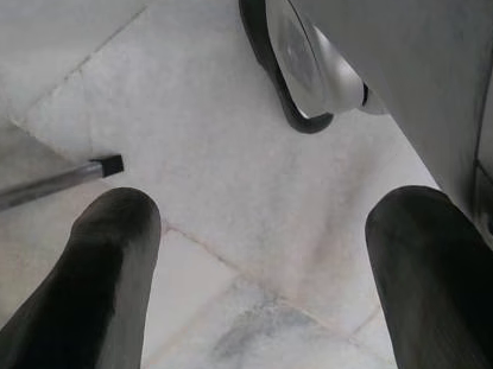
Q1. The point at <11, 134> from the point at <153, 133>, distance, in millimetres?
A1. About 167 mm.

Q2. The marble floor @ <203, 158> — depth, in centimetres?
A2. About 57.5 cm.

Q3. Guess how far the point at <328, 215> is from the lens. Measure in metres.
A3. About 0.599 m.

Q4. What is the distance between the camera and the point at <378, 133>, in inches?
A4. About 22.6 in.

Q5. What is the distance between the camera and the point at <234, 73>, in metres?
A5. About 0.551 m.

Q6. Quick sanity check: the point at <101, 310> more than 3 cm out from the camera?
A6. Yes.

